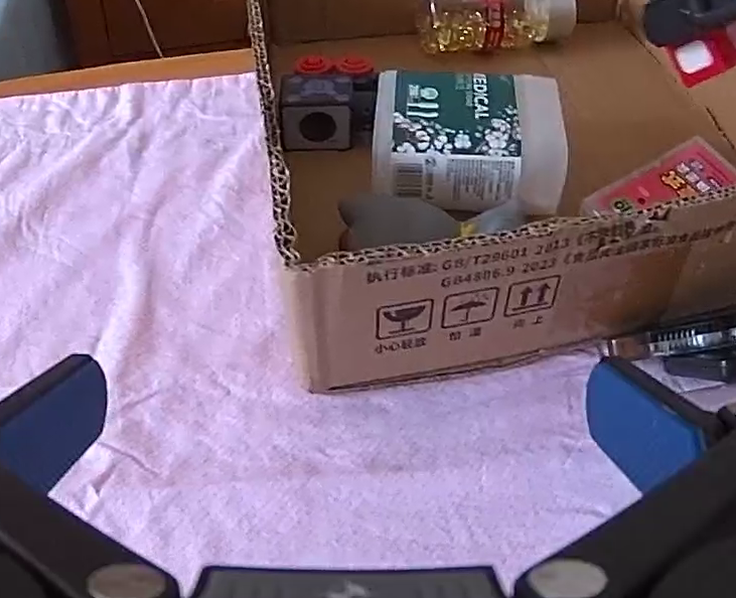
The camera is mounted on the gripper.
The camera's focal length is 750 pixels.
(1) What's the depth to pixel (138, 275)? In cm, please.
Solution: About 33.6 cm.
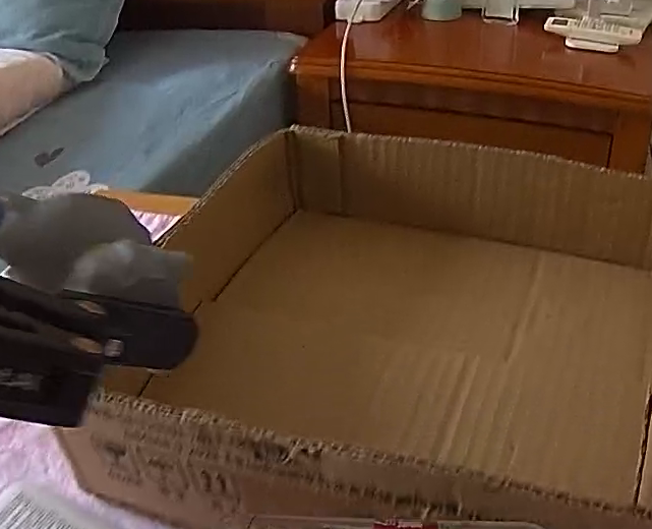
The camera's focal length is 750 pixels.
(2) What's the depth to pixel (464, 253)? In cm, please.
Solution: About 45.6 cm.
